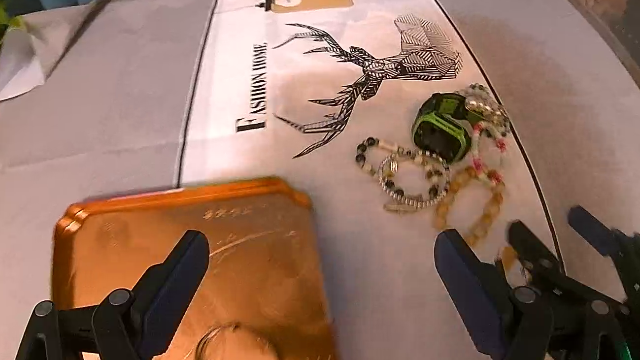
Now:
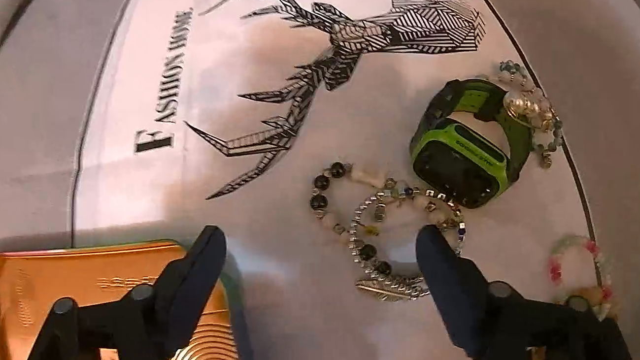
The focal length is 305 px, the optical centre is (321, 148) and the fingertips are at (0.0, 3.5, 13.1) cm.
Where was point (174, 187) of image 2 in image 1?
[268, 152]
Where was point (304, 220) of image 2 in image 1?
[351, 168]
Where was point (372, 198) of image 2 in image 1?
[390, 157]
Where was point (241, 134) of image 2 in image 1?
[312, 122]
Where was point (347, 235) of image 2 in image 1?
[377, 176]
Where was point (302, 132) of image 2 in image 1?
[349, 122]
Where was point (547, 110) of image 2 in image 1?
[497, 110]
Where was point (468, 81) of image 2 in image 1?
[445, 93]
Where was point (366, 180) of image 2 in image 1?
[386, 147]
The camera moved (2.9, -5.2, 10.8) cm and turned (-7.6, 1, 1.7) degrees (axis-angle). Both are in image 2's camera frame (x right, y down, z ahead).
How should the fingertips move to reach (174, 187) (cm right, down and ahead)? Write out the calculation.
In image 1: (268, 152)
Lens distortion: too large to triangulate
Estimated depth ≈ 15.2 cm
Right of the camera ≈ -8.1 cm
Down from the camera ≈ 2.2 cm
Offset = (right, down, depth) - fingertips = (-8.1, 2.2, 15.2) - (0.0, 3.5, 13.1) = (-8.1, -1.3, 2.1) cm
Between the fingers? no
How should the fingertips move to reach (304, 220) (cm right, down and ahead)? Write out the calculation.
In image 1: (351, 168)
Lens distortion: small
Corrected for the turn = (351, 168) rotated by (7.6, -1, -1.7) degrees = (346, 127)
Shift in y = 127 - 220 = -93 px
Pixels from centre = 127 - 148 = -21 px
Depth = (focal length · move down - pixels from centre · move ahead) / shift = (305 · (-5.2) - (-21) · 10.8) / (-93) = (-1586 - (-226.8)) / (-93) = -1359.2 / (-93) = 14.6 cm
Right of the camera = (x - centre x) · depth / focal length = (304 - 321) · 14.6 / 305 = -0.8 cm
Down from the camera = (y - centre y) · depth / focal length = (220 - 148) · 14.6 / 305 = 3.4 cm
Offset = (right, down, depth) - fingertips = (-0.8, 3.4, 14.6) - (0.0, 3.5, 13.1) = (-0.8, -0.1, 1.5) cm
Between the fingers? maybe
